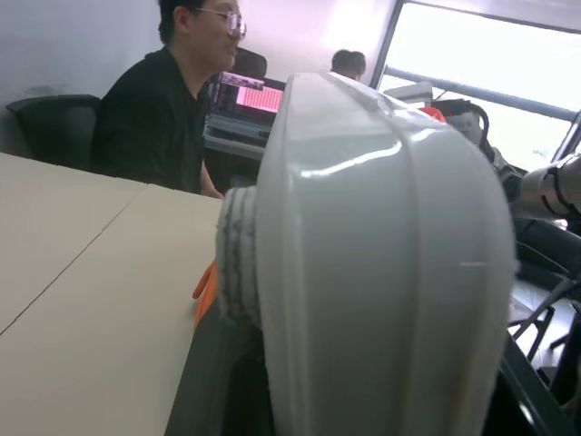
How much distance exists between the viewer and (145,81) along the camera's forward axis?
32.52 inches

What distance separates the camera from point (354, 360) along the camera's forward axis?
0.052 m

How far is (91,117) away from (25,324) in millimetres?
779

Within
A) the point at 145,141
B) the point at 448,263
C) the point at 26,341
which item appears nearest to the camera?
the point at 448,263

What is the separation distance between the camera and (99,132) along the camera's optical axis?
0.844 metres

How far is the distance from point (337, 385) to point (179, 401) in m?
0.028

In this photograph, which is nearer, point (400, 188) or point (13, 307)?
point (400, 188)

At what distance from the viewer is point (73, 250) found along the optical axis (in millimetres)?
437

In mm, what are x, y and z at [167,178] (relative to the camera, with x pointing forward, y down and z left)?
(880, -102, 301)

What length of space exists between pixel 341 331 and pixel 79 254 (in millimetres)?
467

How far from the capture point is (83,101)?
910 mm

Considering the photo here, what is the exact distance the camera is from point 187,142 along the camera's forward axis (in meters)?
0.916

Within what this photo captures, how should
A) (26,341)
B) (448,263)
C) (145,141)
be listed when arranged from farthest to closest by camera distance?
(145,141) > (26,341) > (448,263)

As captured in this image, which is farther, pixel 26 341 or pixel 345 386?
pixel 26 341

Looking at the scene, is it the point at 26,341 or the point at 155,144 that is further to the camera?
the point at 155,144

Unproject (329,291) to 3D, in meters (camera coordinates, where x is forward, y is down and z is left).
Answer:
(0.051, 0.010, -0.006)

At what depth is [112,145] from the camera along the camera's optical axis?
830 mm

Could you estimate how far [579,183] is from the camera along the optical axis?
1.146ft

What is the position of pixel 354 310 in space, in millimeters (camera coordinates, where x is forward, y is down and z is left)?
(51, 13, -9)

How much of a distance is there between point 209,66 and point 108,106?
265mm

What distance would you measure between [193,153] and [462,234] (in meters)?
0.956

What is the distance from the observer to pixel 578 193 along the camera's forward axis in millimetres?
353
